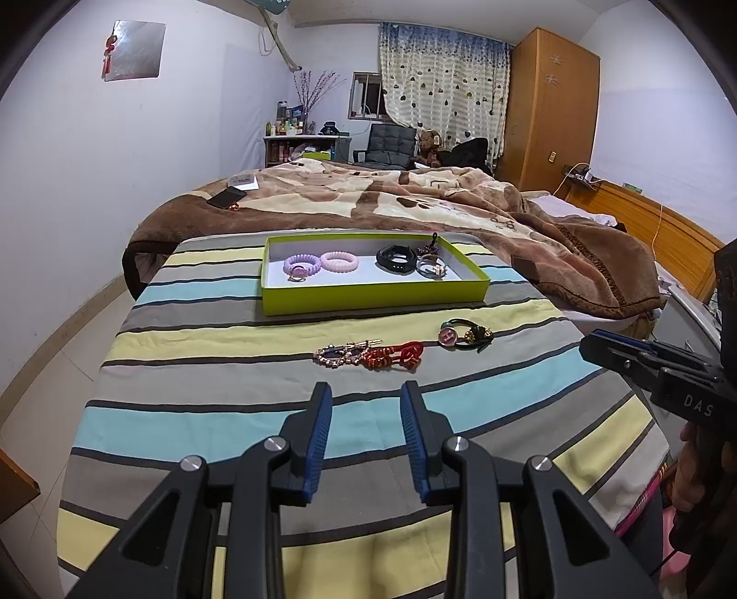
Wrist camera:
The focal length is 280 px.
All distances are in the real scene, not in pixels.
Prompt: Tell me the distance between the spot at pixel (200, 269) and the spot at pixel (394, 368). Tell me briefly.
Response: Approximately 12.1 inches.

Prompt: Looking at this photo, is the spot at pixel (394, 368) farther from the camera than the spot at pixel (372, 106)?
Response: No.

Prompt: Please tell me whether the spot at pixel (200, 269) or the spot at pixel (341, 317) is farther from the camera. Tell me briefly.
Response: The spot at pixel (200, 269).

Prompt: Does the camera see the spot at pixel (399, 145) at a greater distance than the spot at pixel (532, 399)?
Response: Yes.

